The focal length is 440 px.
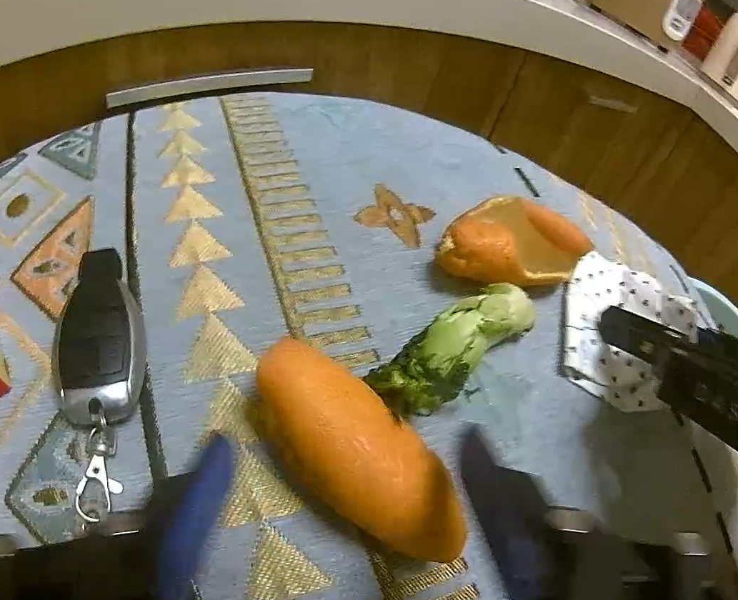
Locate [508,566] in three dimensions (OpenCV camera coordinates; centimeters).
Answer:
(2.9, 5.3, 7.4)

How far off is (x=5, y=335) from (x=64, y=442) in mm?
59

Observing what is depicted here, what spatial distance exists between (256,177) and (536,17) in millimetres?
301

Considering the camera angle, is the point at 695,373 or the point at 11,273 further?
the point at 11,273

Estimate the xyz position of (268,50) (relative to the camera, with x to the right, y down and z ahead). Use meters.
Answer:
(-0.066, -0.172, 0.261)

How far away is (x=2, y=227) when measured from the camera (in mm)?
164

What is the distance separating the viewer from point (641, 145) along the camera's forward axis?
0.620 meters

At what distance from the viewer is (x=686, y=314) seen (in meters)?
0.177

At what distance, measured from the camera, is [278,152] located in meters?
0.232

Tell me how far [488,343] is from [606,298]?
0.085 metres

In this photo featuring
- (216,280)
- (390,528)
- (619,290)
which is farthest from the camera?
(619,290)

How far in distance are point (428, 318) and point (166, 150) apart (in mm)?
168

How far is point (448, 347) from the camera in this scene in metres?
0.153

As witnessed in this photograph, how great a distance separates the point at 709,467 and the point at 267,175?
0.285 m

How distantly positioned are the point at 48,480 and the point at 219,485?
0.076 meters

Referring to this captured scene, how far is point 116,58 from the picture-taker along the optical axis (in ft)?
0.682

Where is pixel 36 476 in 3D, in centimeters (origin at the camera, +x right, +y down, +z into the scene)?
(-11.4, 5.9, 11.0)

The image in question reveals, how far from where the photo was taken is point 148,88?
23.4cm

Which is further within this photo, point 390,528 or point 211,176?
point 211,176

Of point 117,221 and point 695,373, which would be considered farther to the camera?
point 117,221

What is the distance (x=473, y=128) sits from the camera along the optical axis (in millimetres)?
429

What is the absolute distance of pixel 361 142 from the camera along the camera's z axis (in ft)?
0.831

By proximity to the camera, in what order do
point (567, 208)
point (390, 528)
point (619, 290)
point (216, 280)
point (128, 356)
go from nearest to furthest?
point (390, 528)
point (128, 356)
point (216, 280)
point (619, 290)
point (567, 208)
